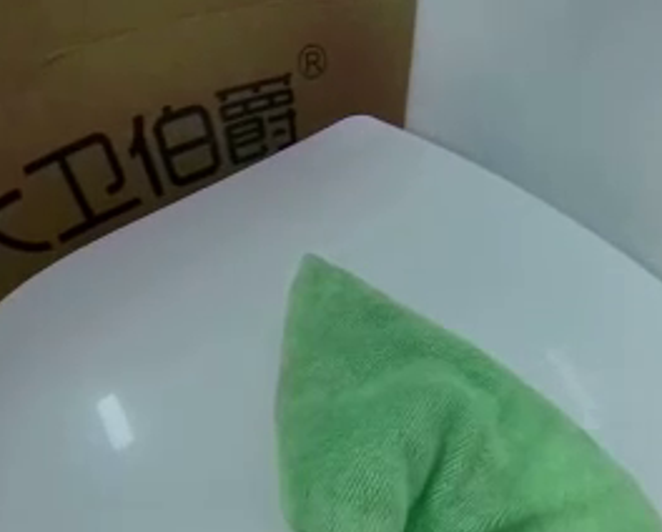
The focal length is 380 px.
the cloth at pixel [440, 478] z distance from camera: 0.097 m
range to pixel [435, 415]: 0.107 m
deeper object, the lid at pixel [116, 425] vs pixel [61, 101]: pixel [61, 101]
